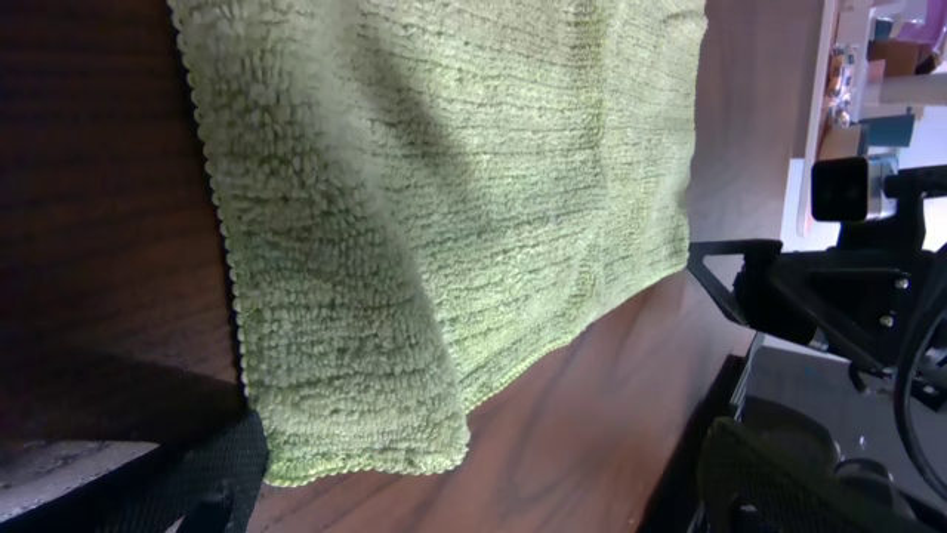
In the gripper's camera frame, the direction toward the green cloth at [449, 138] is up.
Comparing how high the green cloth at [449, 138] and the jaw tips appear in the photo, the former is higher.
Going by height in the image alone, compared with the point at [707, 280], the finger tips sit lower.
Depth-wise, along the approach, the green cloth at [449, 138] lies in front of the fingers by 6 centimeters.
